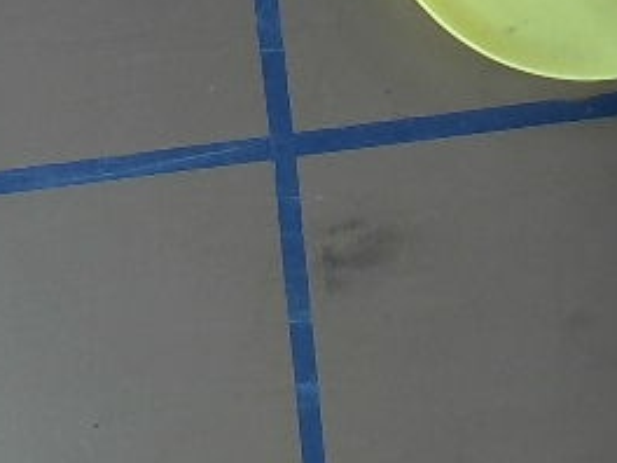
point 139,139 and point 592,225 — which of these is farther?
point 592,225

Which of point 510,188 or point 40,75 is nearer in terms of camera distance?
point 40,75

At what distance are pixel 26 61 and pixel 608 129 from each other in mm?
243

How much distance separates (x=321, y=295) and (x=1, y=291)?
0.446ft

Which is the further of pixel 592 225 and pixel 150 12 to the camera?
pixel 592 225

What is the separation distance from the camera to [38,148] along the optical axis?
44.2cm

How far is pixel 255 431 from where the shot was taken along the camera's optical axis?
1.524 ft

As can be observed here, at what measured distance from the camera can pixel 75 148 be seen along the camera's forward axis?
1.456ft

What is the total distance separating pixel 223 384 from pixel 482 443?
0.116 meters

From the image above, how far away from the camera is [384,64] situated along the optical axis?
1.507 ft

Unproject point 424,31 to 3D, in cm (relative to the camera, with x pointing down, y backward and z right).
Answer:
(-8.1, -46.1, 4.6)

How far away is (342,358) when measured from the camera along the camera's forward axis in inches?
18.39

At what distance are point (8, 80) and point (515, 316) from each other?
0.236 m

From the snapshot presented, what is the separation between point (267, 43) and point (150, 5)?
0.164ft

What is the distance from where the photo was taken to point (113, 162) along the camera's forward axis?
44.7cm

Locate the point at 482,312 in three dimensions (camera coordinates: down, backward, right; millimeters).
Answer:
(35, -474, 74)

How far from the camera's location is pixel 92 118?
44.4 cm

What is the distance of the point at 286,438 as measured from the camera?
0.467 meters

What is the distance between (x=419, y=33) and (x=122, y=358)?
0.599ft

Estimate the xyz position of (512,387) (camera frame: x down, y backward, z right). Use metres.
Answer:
(0.068, -0.479, 0.088)

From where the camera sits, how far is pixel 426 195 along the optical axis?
466 millimetres
